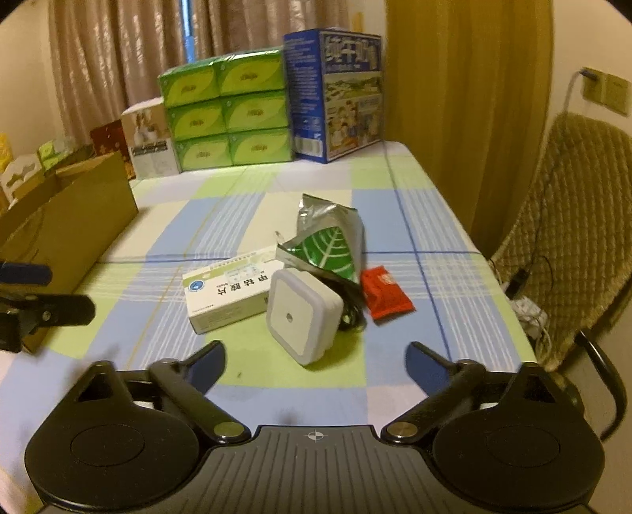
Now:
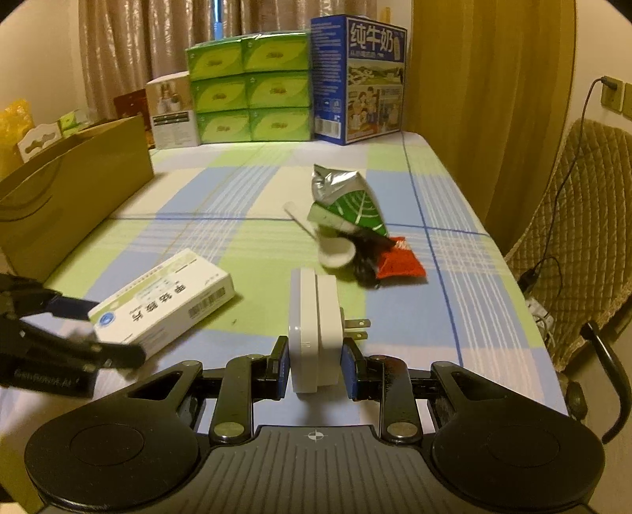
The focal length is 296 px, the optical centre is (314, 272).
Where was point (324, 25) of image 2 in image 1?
[298, 41]
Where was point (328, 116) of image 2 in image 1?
[307, 135]
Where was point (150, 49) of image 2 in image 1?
[123, 71]
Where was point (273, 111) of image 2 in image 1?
[252, 133]
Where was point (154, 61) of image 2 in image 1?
[128, 83]
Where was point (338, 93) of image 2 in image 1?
[316, 111]
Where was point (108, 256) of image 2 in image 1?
[103, 306]
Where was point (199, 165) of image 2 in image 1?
[182, 196]
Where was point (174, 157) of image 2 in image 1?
[156, 188]
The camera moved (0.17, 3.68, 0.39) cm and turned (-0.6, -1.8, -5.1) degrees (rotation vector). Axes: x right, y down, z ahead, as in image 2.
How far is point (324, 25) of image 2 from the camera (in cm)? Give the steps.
In image 1: (298, 41)
Lens distortion: too large to triangulate
Depth: about 41.7 cm
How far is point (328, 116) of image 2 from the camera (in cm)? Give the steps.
In image 1: (307, 135)
Lens distortion: too large to triangulate
Depth: about 54.7 cm
